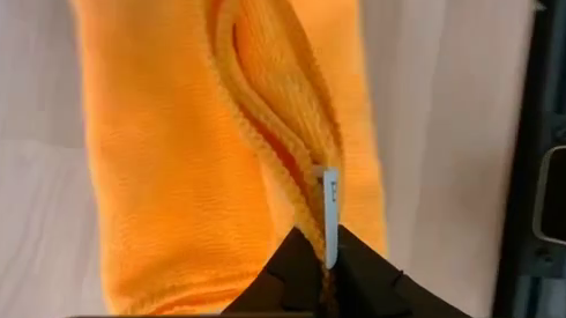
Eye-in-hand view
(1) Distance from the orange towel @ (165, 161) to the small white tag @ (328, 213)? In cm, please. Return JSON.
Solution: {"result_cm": 8.1}
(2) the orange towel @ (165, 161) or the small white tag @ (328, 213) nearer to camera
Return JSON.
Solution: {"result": "small white tag"}
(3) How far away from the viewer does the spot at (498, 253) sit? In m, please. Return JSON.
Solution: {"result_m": 0.179}
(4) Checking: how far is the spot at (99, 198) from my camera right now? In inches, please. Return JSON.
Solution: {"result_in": 5.8}
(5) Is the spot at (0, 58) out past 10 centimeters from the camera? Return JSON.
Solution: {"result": true}
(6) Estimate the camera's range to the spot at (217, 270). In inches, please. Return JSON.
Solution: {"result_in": 5.7}
